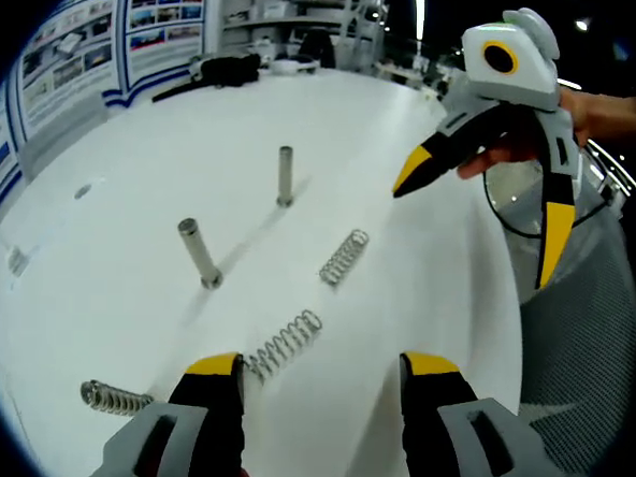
- The spot at [356, 408] is less than 200 millimeters from camera, true?
A: Yes B: No
- A
- How far back from the lens is the spot at [172, 389]?
A: 135 millimeters B: 95 millimeters
- B
- is the spot at [275, 389] nearer to camera compared to the spot at [414, 118]
A: No B: Yes
- B
